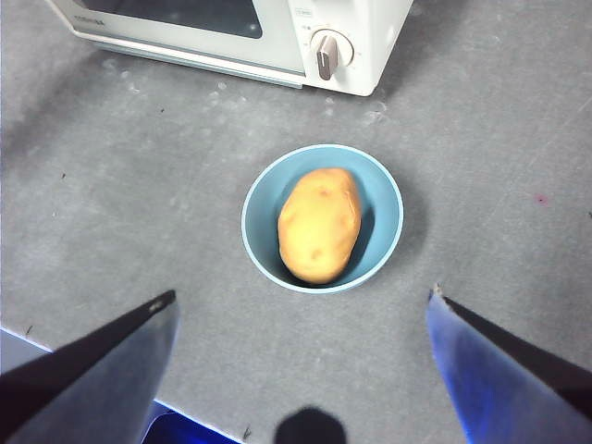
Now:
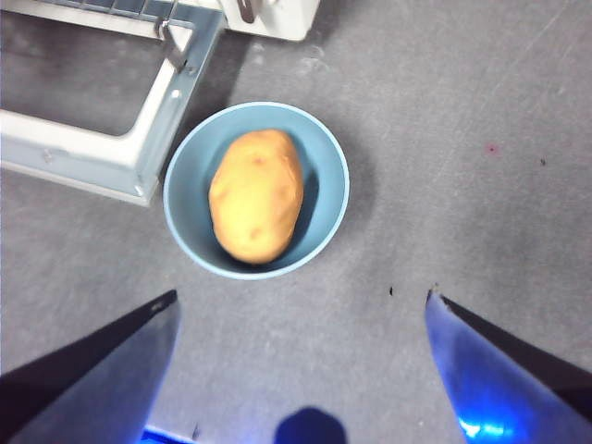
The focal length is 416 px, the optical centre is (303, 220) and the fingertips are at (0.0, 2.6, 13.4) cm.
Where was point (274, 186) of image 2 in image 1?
[335, 215]
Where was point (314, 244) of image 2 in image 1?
[365, 269]
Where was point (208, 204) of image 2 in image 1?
[277, 228]
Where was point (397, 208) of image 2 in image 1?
[447, 247]
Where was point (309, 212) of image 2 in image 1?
[364, 242]
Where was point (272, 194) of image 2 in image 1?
[333, 222]
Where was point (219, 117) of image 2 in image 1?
[292, 156]
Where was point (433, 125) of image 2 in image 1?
[485, 174]
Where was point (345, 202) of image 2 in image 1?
[397, 236]
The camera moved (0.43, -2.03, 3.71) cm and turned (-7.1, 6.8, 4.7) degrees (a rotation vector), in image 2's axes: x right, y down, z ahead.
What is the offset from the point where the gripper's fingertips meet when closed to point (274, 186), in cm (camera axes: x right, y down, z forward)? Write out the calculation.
Match in image 1: (335, 215)
Lens distortion: small
Without the rotation = (335, 215) rotated by (7.1, -6.8, -4.7) degrees = (283, 163)
Shift in y = 163 − 186 = -23 px
Pixels from centre = 163 − 220 = -57 px
Depth = (focal length × move down − pixels from centre × move ahead) ÷ shift = (416 × (-2.03) − (-57) × 3.71) ÷ (-23) = (-844.48 − (-211.47)) ÷ (-23) = -633.01 ÷ (-23) = 27.5 cm
Right of the camera = (x − centre x) × depth ÷ focal length = (274 − 303) × 27.5 ÷ 416 = -1.9 cm
Down from the camera = (y − centre y) × depth ÷ focal length = (186 − 220) × 27.5 ÷ 416 = -2.2 cm
Offset = (right, down, depth) − fingertips = (-1.9, -2.2, 27.5) − (0.0, 2.6, 13.4) = (-1.9, -4.8, 14.1) cm
Between the fingers? no
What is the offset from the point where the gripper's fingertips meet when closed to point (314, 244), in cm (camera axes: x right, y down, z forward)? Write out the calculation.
Match in image 1: (365, 269)
Lens distortion: small
Without the rotation = (365, 269) rotated by (7.1, -6.8, -4.7) degrees = (317, 214)
Shift in y = 214 − 244 = -30 px
Pixels from centre = 214 − 220 = -6 px
Depth = (focal length × move down − pixels from centre × move ahead) ÷ shift = (416 × (-2.03) − (-6) × 3.71) ÷ (-30) = (-844.48 − (-22.26)) ÷ (-30) = -822.22 ÷ (-30) = 27.4 cm
Right of the camera = (x − centre x) × depth ÷ focal length = (314 − 303) × 27.4 ÷ 416 = 0.7 cm
Down from the camera = (y − centre y) × depth ÷ focal length = (244 − 220) × 27.4 ÷ 416 = 1.6 cm
Offset = (right, down, depth) − fingertips = (0.7, 1.6, 27.4) − (0.0, 2.6, 13.4) = (0.7, -1.0, 14.0) cm
Between the fingers? no
